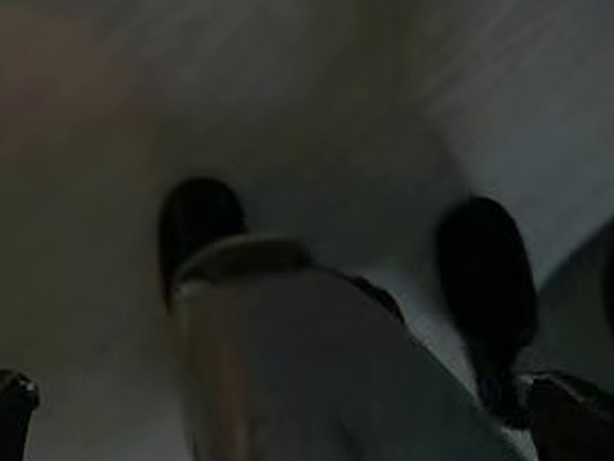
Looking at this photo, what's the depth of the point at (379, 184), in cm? 64.7 cm.
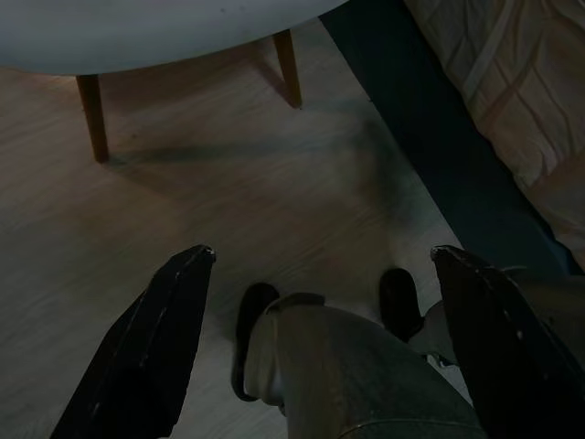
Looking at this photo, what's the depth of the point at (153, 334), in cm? 6.9 cm.
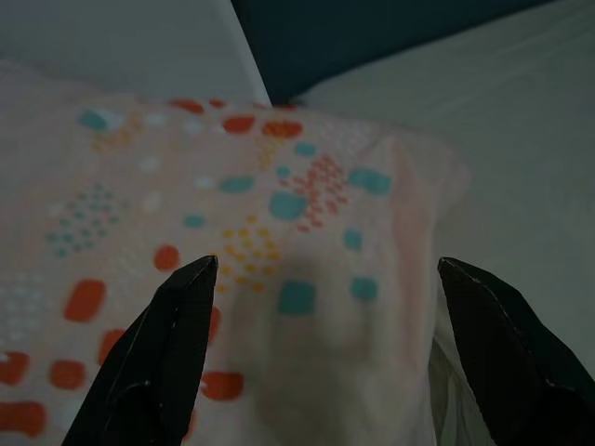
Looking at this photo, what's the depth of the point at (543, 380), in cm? 6.7 cm.
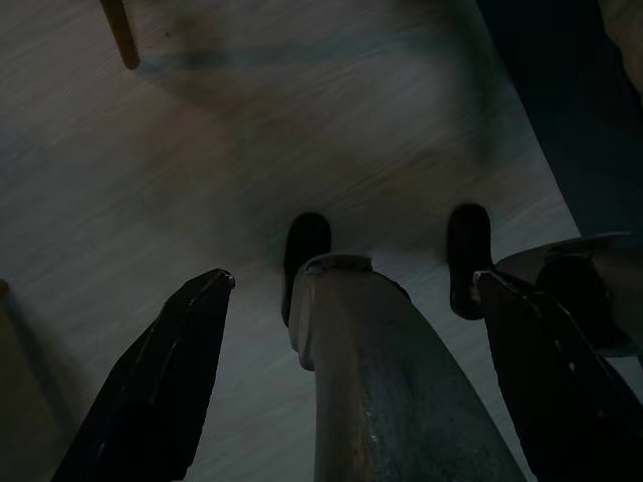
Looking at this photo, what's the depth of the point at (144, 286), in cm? 63.3 cm.
